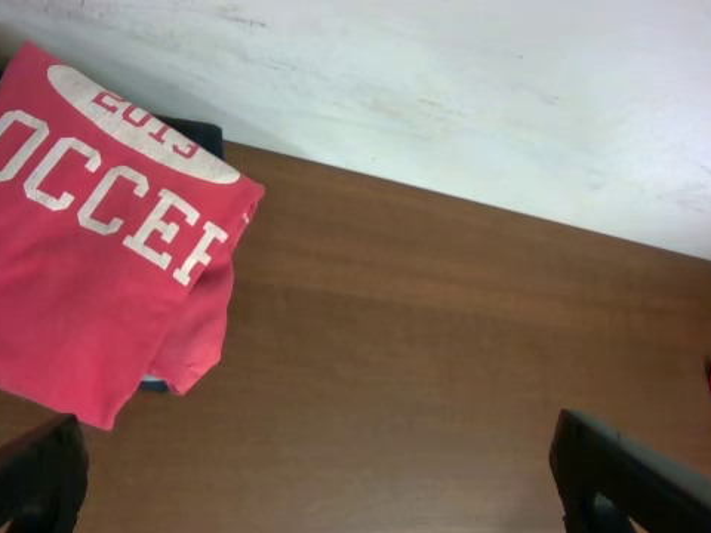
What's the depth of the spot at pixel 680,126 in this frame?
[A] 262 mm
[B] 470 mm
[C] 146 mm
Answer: [B] 470 mm
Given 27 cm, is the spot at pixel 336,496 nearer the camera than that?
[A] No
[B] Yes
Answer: [A] No
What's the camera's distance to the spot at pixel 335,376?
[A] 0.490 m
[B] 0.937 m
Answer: [A] 0.490 m
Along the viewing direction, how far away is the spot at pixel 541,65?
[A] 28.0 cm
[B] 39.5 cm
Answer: [B] 39.5 cm
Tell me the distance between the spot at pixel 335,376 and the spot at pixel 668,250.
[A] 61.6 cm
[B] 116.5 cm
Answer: [A] 61.6 cm
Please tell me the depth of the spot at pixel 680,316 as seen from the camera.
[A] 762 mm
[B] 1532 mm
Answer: [A] 762 mm
